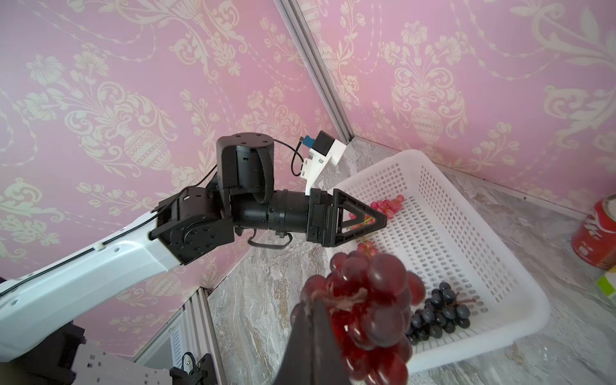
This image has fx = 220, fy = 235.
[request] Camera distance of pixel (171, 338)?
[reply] 67 cm.
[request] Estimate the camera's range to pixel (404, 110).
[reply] 54 cm.
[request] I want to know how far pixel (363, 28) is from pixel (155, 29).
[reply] 43 cm.
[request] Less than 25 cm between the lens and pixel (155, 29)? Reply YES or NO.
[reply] NO.
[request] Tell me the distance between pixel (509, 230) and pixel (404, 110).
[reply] 32 cm.
